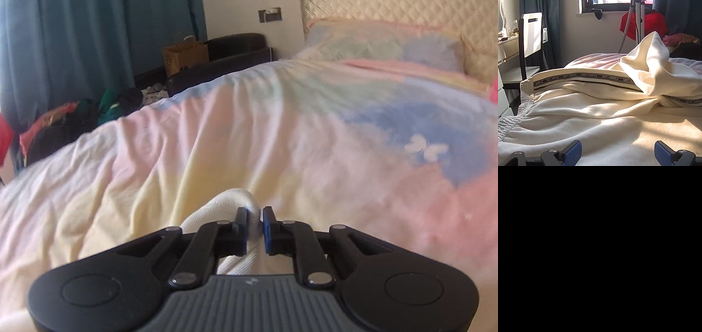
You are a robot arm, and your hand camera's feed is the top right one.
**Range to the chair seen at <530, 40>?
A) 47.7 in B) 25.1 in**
A)

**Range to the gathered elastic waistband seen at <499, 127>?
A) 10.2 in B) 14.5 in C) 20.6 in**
A)

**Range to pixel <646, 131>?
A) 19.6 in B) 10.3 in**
B)

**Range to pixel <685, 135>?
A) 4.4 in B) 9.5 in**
B)

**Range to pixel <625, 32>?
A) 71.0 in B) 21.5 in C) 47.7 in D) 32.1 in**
C)

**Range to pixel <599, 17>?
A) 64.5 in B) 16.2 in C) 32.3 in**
A)

